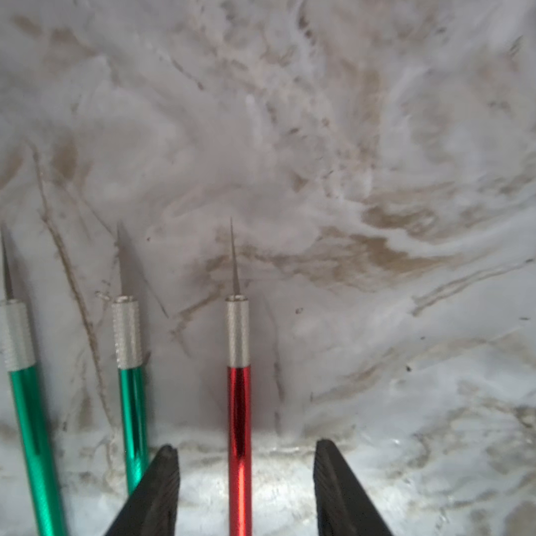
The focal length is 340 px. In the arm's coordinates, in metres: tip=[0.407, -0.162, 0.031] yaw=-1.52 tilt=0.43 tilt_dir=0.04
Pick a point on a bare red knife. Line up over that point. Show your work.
Bare red knife: pixel (238, 400)
Going straight down, the gripper lands at: (241, 434)
Gap right in the image ≈ -0.001 m
Gap up in the image ≈ 0.011 m
Image right, in the arm's axes = (cos(yaw), sin(yaw)) = (cos(-1.52), sin(-1.52)) = (0.051, -0.999)
Image up, in the arm's axes = (-sin(yaw), cos(yaw)) = (0.999, 0.051)
Move = gap right · image right + gap up · image up = -0.001 · (0.051, -0.999) + 0.011 · (0.999, 0.051) = (0.011, 0.002) m
Goal = tip + move = (0.407, -0.162) + (0.011, 0.002) = (0.418, -0.160) m
Length of the move = √(0.011² + 0.002²) = 0.011 m
Already lined up (within 0.02 m)? 0.011 < 0.02, so yes
